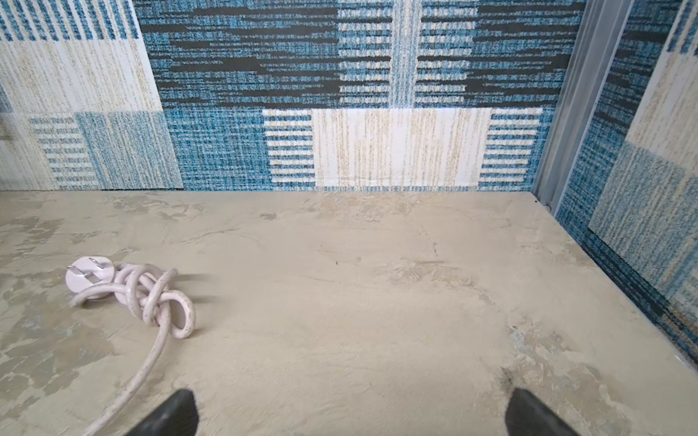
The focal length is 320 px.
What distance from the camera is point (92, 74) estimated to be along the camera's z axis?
0.441 m

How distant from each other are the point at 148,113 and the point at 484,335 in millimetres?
503

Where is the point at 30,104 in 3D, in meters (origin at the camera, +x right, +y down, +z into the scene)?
(-0.448, -0.149, 0.459)

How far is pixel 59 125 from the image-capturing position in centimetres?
47.1

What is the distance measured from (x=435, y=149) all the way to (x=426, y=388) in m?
0.336

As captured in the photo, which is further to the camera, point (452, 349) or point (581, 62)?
point (581, 62)

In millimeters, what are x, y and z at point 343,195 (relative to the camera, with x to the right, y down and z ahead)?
(-7, -29, 464)

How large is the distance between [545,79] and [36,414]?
0.597m

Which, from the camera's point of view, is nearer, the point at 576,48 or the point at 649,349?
the point at 649,349

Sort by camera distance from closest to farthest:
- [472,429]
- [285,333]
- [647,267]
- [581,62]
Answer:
1. [472,429]
2. [285,333]
3. [647,267]
4. [581,62]

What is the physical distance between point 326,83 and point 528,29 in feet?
0.857

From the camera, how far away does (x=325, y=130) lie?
0.471 metres

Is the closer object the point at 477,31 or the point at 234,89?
the point at 477,31

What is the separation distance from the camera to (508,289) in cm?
30.5

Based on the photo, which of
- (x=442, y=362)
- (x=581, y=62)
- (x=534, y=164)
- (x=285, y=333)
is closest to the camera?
(x=442, y=362)

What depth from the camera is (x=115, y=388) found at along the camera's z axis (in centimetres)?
22.7

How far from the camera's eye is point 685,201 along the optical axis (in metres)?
0.288

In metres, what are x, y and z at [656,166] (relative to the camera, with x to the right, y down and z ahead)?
(0.309, -0.047, 0.318)

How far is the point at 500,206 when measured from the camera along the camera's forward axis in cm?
43.7

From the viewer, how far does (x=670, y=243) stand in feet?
0.989

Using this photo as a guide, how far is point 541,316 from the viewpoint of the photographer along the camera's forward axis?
0.277 m

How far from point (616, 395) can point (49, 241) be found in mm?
572

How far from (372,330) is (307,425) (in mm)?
87
